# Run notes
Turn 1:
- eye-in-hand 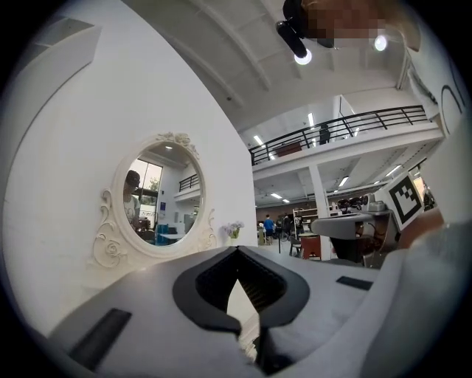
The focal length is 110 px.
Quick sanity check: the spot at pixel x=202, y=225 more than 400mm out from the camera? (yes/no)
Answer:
yes
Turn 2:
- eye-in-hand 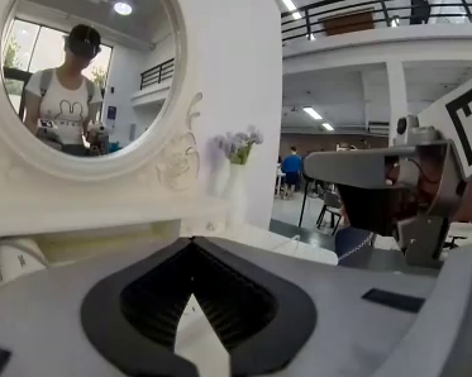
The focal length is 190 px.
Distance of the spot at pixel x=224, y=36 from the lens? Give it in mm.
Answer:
594mm
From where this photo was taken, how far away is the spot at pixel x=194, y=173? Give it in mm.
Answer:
588mm
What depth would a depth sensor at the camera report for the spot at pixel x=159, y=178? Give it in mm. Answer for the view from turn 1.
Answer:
547mm
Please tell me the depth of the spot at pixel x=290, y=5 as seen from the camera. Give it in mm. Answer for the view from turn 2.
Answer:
3594mm
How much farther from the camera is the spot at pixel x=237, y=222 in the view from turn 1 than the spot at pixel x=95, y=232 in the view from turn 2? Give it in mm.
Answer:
405mm
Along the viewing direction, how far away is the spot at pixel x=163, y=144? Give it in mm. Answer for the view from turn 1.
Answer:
555mm
